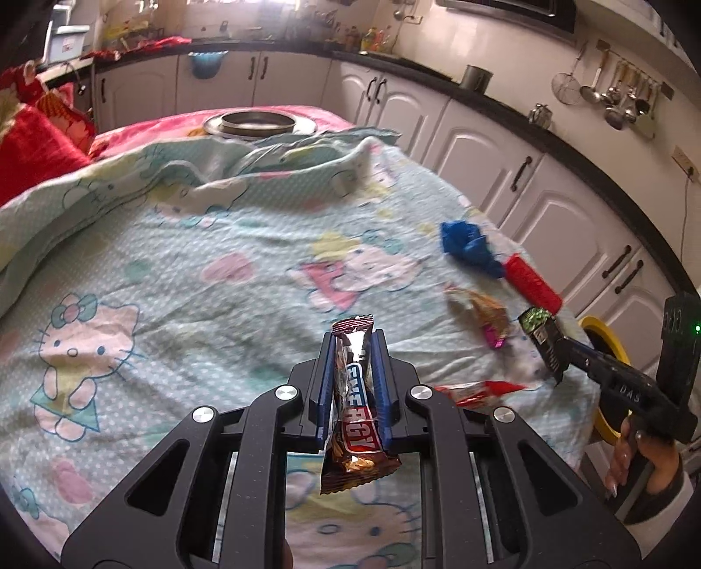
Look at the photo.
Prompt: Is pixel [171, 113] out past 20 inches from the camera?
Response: Yes.

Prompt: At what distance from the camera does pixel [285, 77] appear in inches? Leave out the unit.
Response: 43

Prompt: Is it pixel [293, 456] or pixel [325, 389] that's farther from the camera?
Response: pixel [293, 456]

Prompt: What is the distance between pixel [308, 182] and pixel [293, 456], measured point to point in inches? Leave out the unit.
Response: 10

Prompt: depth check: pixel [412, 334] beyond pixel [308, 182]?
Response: No.

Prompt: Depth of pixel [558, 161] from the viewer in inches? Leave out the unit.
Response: 21

